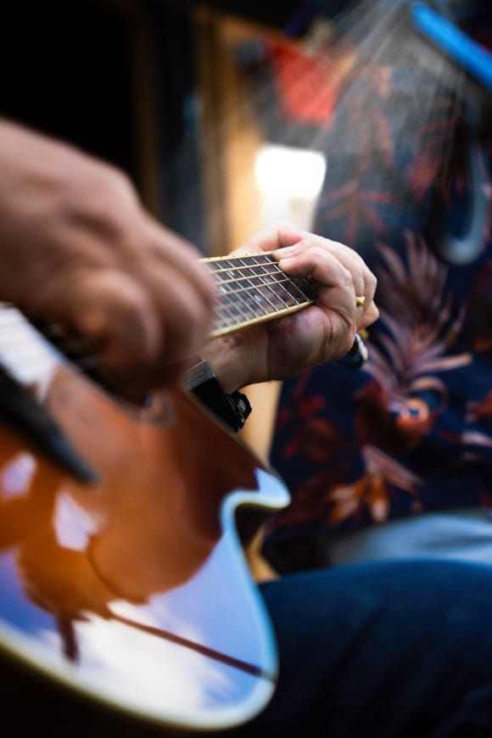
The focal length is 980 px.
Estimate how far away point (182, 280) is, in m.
0.54
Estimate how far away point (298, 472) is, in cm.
104.7
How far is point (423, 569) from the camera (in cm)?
86.6
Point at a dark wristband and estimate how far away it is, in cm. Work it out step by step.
Position in the image: (216, 396)
Opposite edges: (187, 369), (245, 422)
Apparent size = sqrt((245 - 187)^2 + (422 - 369)^2) = 79 px
Physical size: about 6.0 cm
Depth = focal length * physical size / apparent size = 980 * 6.0 / 79 = 74.4 cm
